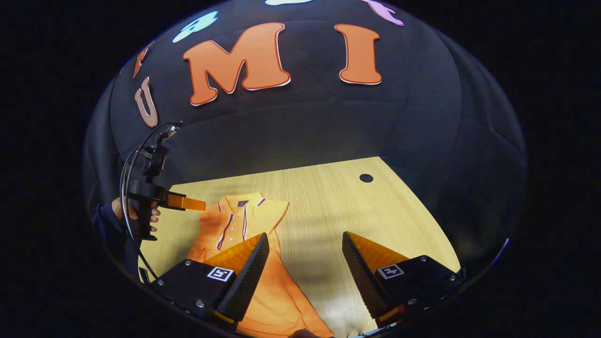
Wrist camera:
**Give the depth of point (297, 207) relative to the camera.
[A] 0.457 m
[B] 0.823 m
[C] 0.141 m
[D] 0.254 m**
[A]

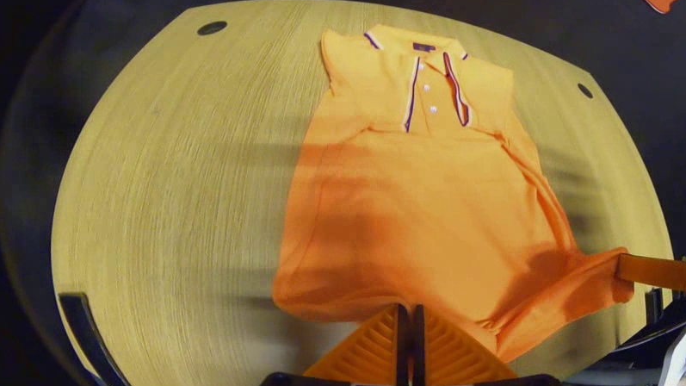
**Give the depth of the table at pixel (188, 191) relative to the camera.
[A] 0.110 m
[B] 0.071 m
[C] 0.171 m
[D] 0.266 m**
[D]

